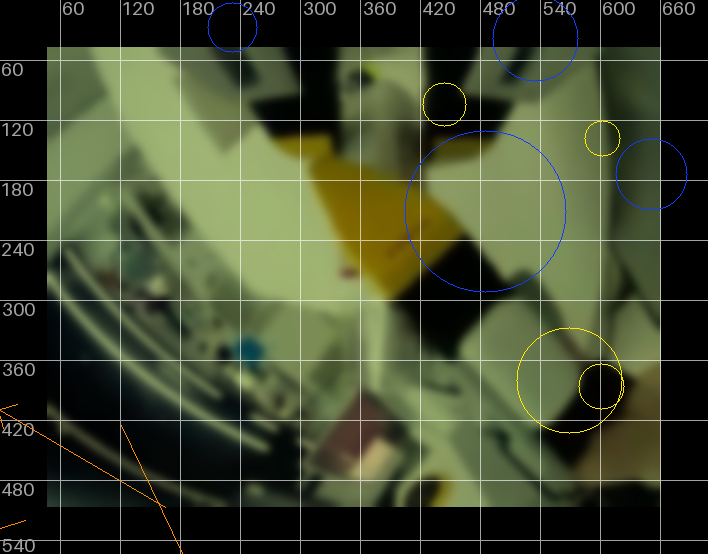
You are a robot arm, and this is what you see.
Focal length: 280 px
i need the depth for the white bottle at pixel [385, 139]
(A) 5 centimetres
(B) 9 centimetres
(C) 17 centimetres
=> B
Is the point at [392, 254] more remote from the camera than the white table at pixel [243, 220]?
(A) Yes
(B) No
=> B
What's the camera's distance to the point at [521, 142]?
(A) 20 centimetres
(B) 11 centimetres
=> A
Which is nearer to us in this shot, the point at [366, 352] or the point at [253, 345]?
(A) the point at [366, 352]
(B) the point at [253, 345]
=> A
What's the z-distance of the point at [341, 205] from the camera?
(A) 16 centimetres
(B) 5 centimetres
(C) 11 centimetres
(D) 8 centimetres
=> D
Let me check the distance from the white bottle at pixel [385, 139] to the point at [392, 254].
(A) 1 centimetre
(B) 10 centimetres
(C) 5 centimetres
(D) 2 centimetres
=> C
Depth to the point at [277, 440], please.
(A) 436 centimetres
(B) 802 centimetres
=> A
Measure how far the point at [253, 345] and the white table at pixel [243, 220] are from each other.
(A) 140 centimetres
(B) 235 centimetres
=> B
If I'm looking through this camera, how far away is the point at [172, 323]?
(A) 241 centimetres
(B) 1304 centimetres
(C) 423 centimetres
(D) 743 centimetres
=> C
